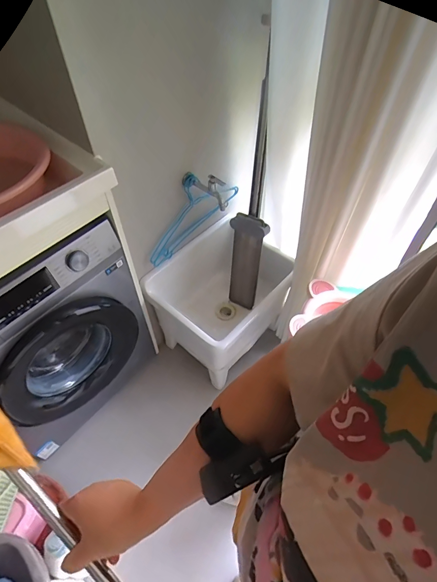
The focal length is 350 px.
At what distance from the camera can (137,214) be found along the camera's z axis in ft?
3.787

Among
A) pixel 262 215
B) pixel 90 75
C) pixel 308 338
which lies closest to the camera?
pixel 308 338

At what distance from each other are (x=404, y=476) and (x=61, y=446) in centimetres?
139.6

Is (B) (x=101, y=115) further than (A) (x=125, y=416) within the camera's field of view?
No

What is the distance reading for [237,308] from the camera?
150.1 centimetres

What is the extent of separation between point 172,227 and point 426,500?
1.144m

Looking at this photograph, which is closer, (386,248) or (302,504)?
(302,504)

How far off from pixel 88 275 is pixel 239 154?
2.748 ft

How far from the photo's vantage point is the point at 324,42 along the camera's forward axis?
0.833 metres

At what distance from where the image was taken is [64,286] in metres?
0.926

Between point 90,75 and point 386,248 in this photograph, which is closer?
point 90,75

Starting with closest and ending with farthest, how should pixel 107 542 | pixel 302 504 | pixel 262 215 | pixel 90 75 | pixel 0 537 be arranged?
pixel 302 504, pixel 107 542, pixel 0 537, pixel 90 75, pixel 262 215

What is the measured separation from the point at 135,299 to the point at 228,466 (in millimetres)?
925

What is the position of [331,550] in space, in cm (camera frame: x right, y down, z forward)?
(6.6, 15.2, 20.4)

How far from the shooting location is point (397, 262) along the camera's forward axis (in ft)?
4.212

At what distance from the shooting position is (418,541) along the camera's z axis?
168 mm

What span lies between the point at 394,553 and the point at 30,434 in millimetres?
1379

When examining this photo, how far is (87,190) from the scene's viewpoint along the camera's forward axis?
2.964 feet

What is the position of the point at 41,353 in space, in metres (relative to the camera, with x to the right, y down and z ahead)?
(-0.717, 0.253, 1.418)

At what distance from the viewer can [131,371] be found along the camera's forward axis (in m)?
1.444

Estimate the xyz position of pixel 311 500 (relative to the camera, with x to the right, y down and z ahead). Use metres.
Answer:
(0.061, 0.137, 0.228)

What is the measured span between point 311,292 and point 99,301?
2.165 ft

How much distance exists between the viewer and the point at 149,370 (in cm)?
146.7
